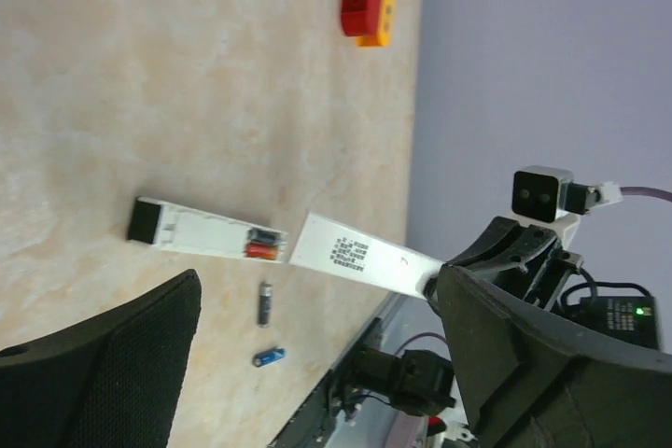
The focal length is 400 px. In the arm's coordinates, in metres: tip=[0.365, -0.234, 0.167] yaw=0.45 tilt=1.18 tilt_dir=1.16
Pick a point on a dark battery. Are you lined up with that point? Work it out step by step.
Dark battery: pixel (261, 237)
Going straight down, the gripper lands at: (80, 229)
Offset right in the picture ≈ 0.135 m
Offset up in the picture ≈ -0.033 m
Picture right, in the arm's axes = (cos(yaw), sin(yaw)) = (cos(0.45), sin(0.45)) = (0.900, 0.435)
Picture up, in the arm's axes = (-sin(yaw), cos(yaw)) = (-0.435, 0.900)
Move = offset right × picture right + offset up × picture up = 0.135 × (0.900, 0.435) + (-0.033) × (-0.435, 0.900) = (0.136, 0.029) m
Goal = tip + move = (0.365, -0.234) + (0.136, 0.029) = (0.501, -0.205) m
Length of the move = √(0.136² + 0.029²) = 0.139 m
Lined up (within 0.02 m)? 0.139 ≥ 0.02, so no
